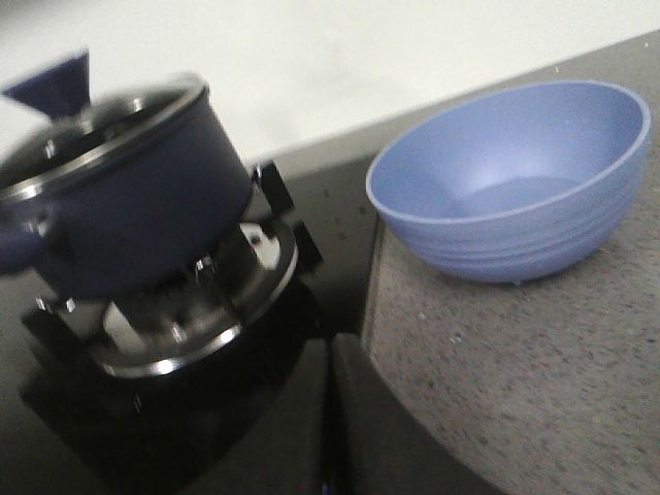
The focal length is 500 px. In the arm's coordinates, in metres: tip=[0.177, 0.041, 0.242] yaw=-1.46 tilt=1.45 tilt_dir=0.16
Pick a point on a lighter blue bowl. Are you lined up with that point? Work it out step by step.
Lighter blue bowl: at (510, 180)
Going straight down, the gripper lands: below the picture
Offset right in the picture ~ 0.093 m
Offset up in the picture ~ 0.231 m
Picture right, in the arm's axes = (cos(yaw), sin(yaw)) = (cos(-1.46), sin(-1.46)) = (0.111, -0.994)
Picture up, in the arm's axes = (-sin(yaw), cos(yaw)) = (0.994, 0.111)
Move = offset right * picture right + offset up * picture up = 0.093 * (0.111, -0.994) + 0.231 * (0.994, 0.111) = (0.240, -0.067) m
New position = tip + move = (0.177, 0.041) + (0.240, -0.067) = (0.417, -0.026) m
Distance to move = sqrt(0.240**2 + (-0.067)**2) = 0.249 m
Lined up (within 0.02 m)? 0.249 >= 0.02, so no
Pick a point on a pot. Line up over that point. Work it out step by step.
Pot: at (135, 206)
Going straight down, the gripper lands: below the picture
Offset right in the picture ~ -0.118 m
Offset up in the picture ~ 0.179 m
Picture right, in the arm's axes = (cos(yaw), sin(yaw)) = (cos(-1.46), sin(-1.46)) = (0.111, -0.994)
Picture up, in the arm's axes = (-sin(yaw), cos(yaw)) = (0.994, 0.111)
Move = offset right * picture right + offset up * picture up = -0.118 * (0.111, -0.994) + 0.179 * (0.994, 0.111) = (0.165, 0.137) m
New position = tip + move = (0.177, 0.041) + (0.165, 0.137) = (0.342, 0.178) m
Distance to move = sqrt(0.165**2 + 0.137**2) = 0.214 m
Lined up before moving (within 0.02 m)? 0.214 >= 0.02, so no
